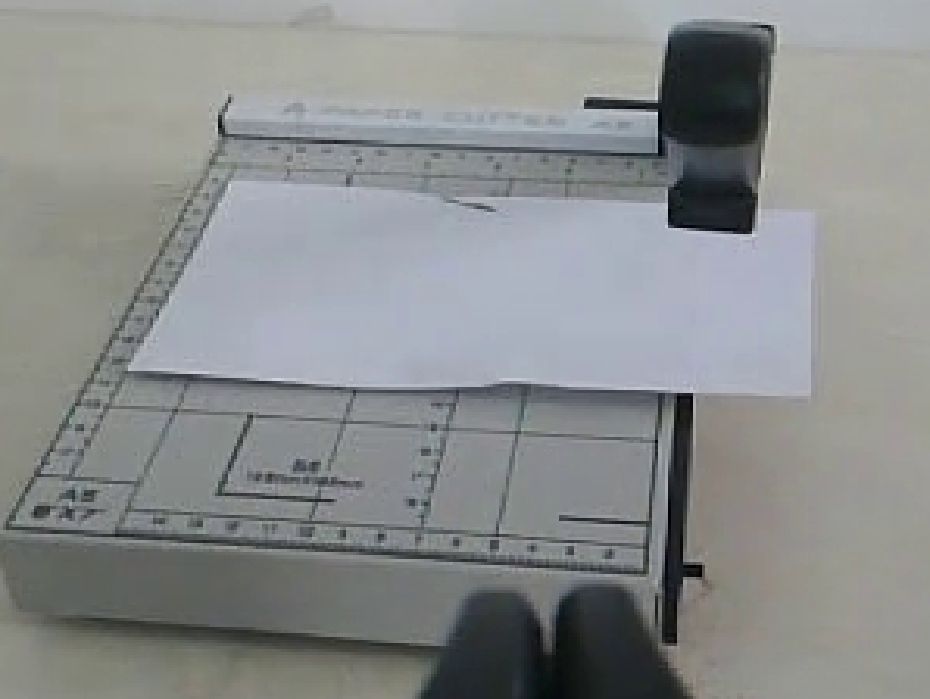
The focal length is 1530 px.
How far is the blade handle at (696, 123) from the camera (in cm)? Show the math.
Actual size ≈ 2.4 cm
Edge pixels: (658, 119), (767, 131)
Size in the image = √((767 - 658)² + (131 - 119)²) = 110 px
Depth = focal length × actual size / size in the image = 1530 × 2.4 / 110 = 33.4 cm
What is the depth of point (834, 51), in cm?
68.2
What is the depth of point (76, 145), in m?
0.64
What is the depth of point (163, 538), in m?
0.41
